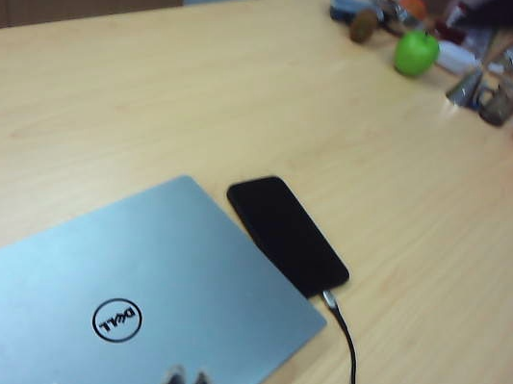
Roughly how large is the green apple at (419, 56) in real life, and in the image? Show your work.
Physical size ≈ 8.0 cm
Edges: (396, 44), (434, 64)
Apparent size = sqrt((434 - 396)^2 + (64 - 44)^2) = 43 px
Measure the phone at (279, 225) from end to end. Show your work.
Physical size ≈ 16.2 cm
Edges: (247, 181), (326, 290)
Apparent size = sqrt((326 - 247)^2 + (290 - 181)^2) = 135 px
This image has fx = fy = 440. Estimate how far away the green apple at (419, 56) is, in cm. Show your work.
Depth = focal length * physical size / apparent size = 440 * 8.0 / 43 = 81.9 cm
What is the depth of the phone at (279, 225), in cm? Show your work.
Depth = focal length * physical size / apparent size = 440 * 16.2 / 135 = 52.8 cm
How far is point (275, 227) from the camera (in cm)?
49.5
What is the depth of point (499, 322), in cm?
50.3
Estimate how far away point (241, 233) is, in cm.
46.5
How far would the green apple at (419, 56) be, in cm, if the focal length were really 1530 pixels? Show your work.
Depth = focal length * physical size / apparent size = 1530 * 8.0 / 43 = 284.7 cm
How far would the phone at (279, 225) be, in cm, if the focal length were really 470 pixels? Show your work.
Depth = focal length * physical size / apparent size = 470 * 16.2 / 135 = 56.4 cm
